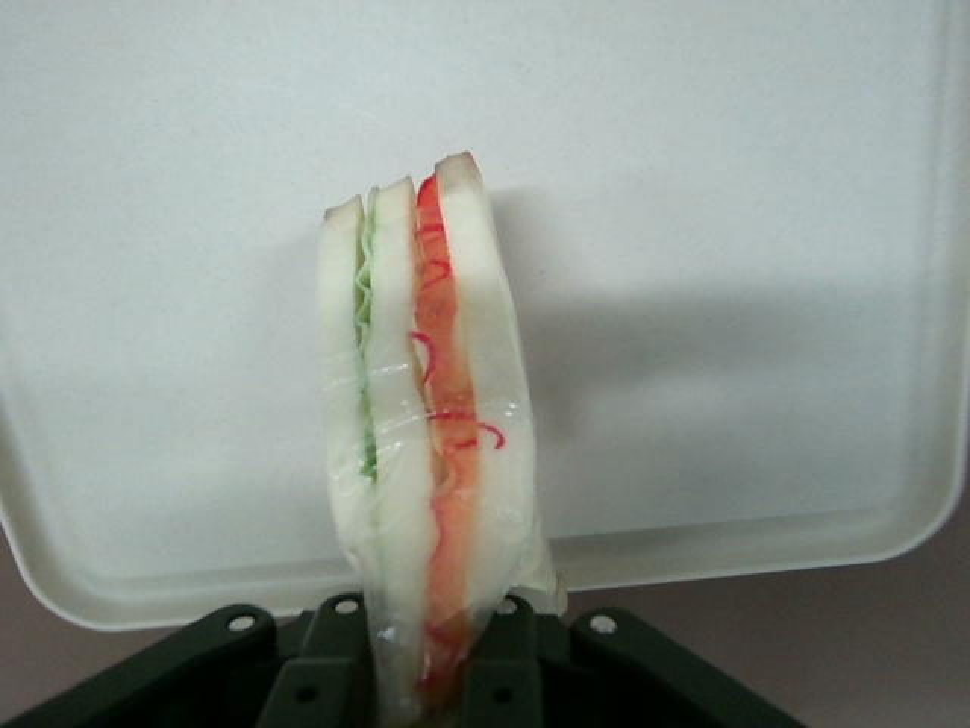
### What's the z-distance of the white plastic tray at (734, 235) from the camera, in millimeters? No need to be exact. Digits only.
212

